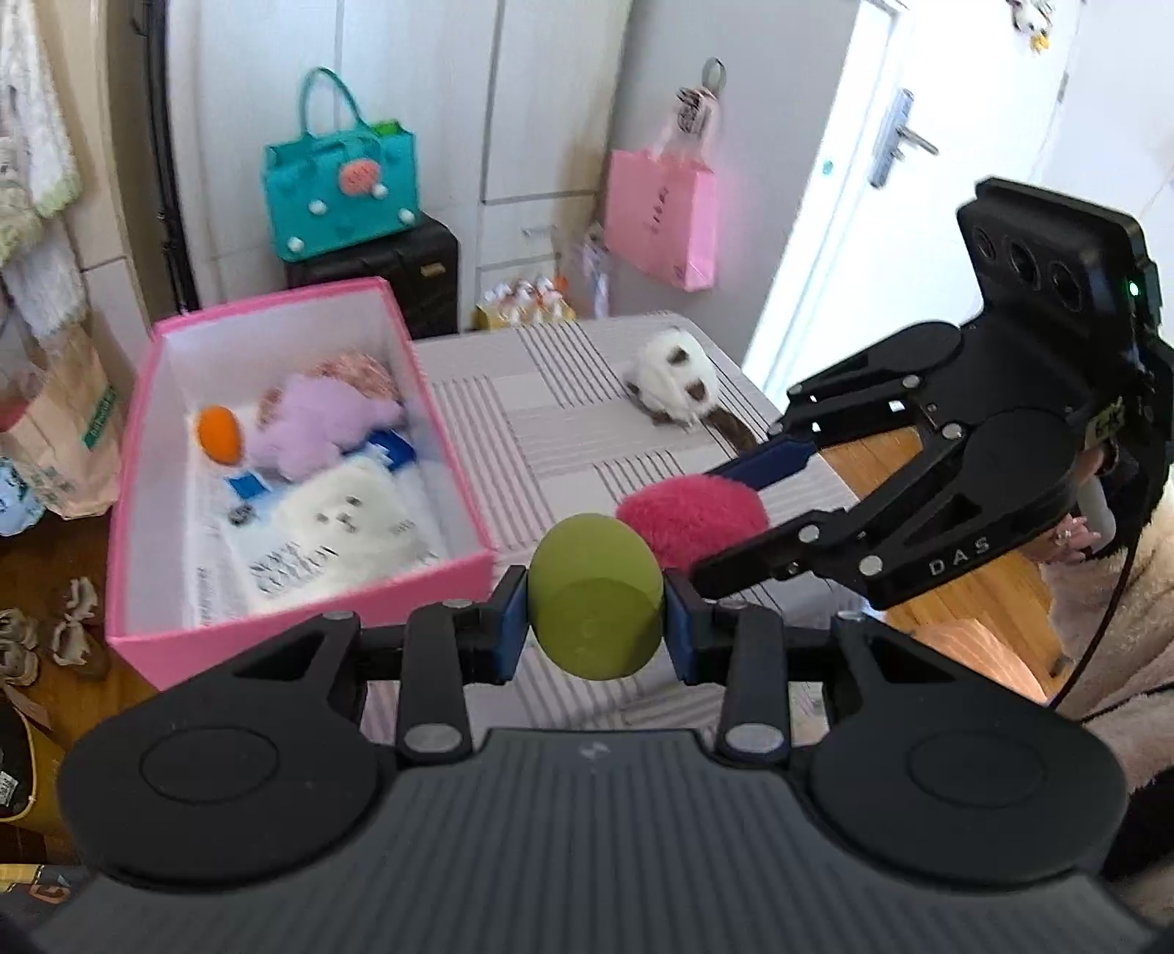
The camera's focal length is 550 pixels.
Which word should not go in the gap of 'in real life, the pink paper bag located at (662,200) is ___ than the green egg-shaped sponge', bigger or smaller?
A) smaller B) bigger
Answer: A
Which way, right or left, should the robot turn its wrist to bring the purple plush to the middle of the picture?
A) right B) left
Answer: B
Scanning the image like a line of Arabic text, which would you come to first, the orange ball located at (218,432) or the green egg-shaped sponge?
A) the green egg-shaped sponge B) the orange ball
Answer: A
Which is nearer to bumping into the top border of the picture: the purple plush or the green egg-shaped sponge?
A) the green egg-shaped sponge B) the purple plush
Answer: B
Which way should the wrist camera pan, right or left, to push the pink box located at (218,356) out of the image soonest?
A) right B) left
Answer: A
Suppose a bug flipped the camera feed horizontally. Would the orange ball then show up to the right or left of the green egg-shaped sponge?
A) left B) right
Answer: B
